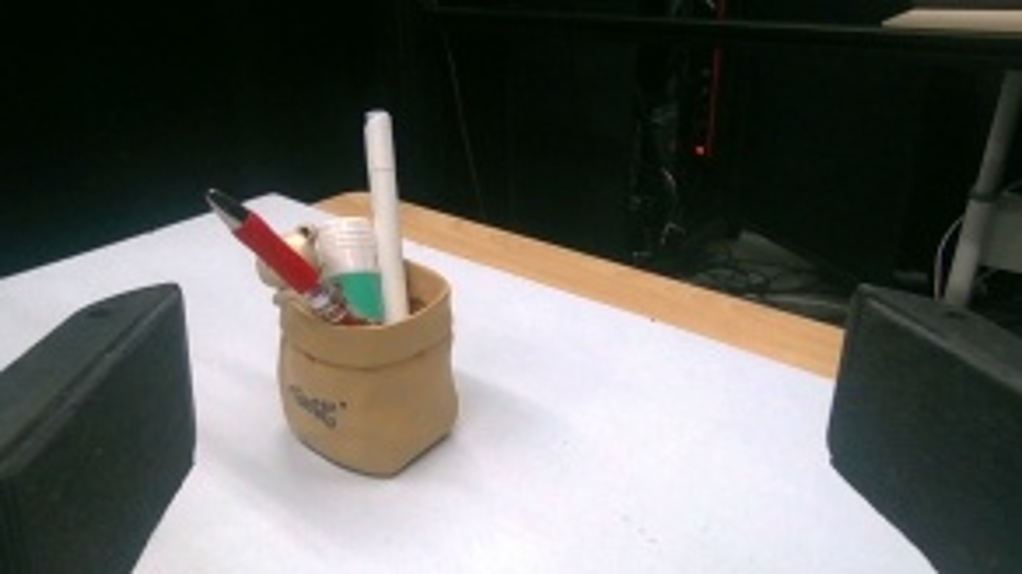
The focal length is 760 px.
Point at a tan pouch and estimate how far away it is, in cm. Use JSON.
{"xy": [369, 386], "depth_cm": 31.9}
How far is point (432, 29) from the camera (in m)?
1.531
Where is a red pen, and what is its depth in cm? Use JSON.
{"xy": [243, 222], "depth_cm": 28.3}
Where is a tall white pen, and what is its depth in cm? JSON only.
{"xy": [379, 120], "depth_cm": 37.0}
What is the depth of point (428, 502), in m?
0.324
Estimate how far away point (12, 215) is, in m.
1.160
